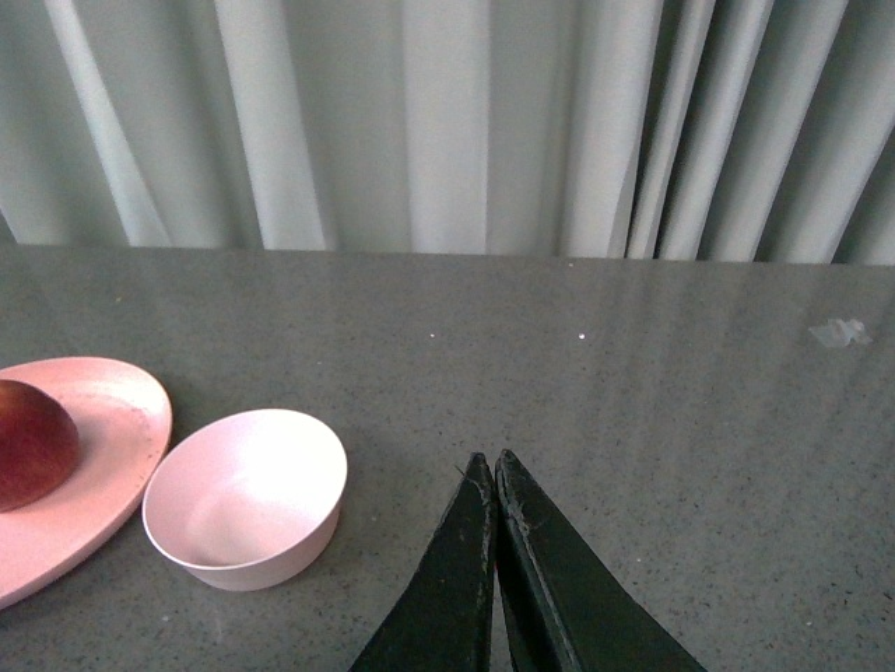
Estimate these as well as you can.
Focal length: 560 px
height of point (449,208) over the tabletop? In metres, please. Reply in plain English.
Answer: Relative to the tabletop, the height of point (449,208) is 0.055 metres.
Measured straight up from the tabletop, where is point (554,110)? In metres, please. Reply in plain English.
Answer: Measured up from the tabletop, point (554,110) is at 0.162 metres.
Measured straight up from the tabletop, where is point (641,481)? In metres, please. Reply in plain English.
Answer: Relative to the tabletop, the height of point (641,481) is 0.000 metres.
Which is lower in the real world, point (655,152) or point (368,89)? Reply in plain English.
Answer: Of point (655,152) and point (368,89), point (655,152) is lower.
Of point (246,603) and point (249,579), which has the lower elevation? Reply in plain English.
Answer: Of point (246,603) and point (249,579), point (246,603) is lower.
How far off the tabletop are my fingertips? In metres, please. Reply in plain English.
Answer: To bring its tips level with the tabletop, the hand must descend 0.232 metres.
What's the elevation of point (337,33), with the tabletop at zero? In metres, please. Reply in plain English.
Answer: Point (337,33) is 0.232 metres above the tabletop.
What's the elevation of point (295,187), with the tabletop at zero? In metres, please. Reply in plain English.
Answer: Point (295,187) is 0.077 metres above the tabletop.
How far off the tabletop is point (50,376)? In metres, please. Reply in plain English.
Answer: Point (50,376) is 0.016 metres above the tabletop.
